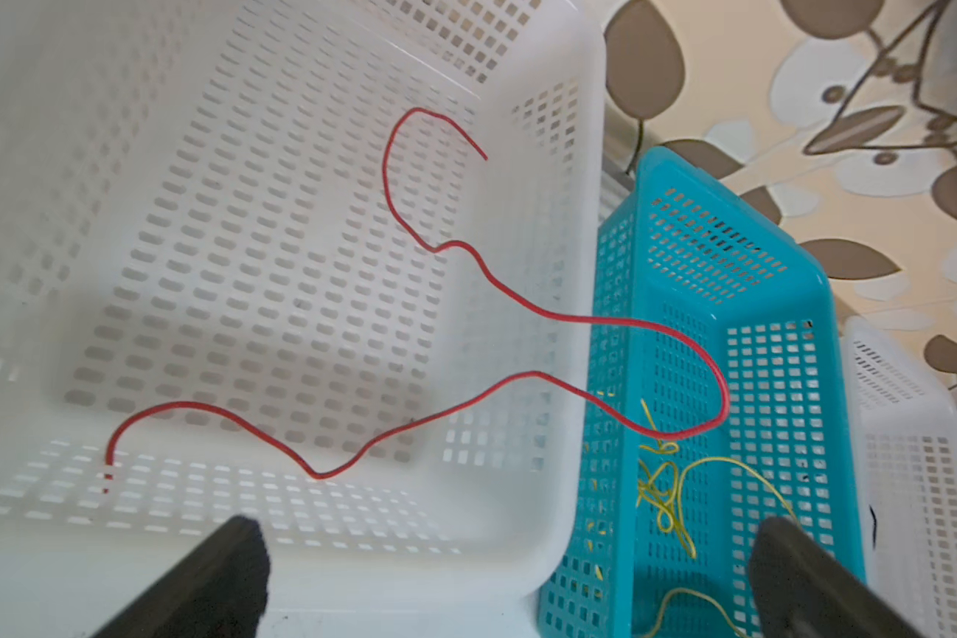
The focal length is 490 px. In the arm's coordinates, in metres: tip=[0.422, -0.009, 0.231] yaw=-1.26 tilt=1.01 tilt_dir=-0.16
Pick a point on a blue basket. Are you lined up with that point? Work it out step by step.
Blue basket: pixel (700, 267)
Spot straight below the gripper: (299, 515)
Gap right in the picture ≈ 0.333 m
Gap up in the picture ≈ 0.183 m
Picture right, in the arm's axes = (cos(yaw), sin(yaw)) = (cos(-1.26), sin(-1.26)) = (0.306, -0.952)
Picture up, in the arm's axes = (-sin(yaw), cos(yaw)) = (0.952, 0.306)
Move = gap right × picture right + gap up × picture up = 0.333 × (0.306, -0.952) + 0.183 × (0.952, 0.306) = (0.276, -0.261) m
Target = tip + move = (0.422, -0.009) + (0.276, -0.261) = (0.698, -0.270) m
Length of the move = √(0.276² + (-0.261)²) = 0.380 m
Lined up (within 0.02 m)? 0.380 ≥ 0.02, so no
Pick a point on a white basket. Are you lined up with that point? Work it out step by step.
White basket: pixel (110, 91)
Spot straight below the gripper: (299, 515)
Gap right in the picture ≈ -0.101 m
Gap up in the picture ≈ 0.166 m
Picture right, in the arm's axes = (cos(yaw), sin(yaw)) = (cos(-1.26), sin(-1.26)) = (0.306, -0.952)
Picture up, in the arm's axes = (-sin(yaw), cos(yaw)) = (0.952, 0.306)
Move = gap right × picture right + gap up × picture up = -0.101 × (0.306, -0.952) + 0.166 × (0.952, 0.306) = (0.127, 0.147) m
Target = tip + move = (0.422, -0.009) + (0.127, 0.147) = (0.549, 0.138) m
Length of the move = √(0.127² + 0.147²) = 0.194 m
Lined up (within 0.02 m)? 0.194 ≥ 0.02, so no
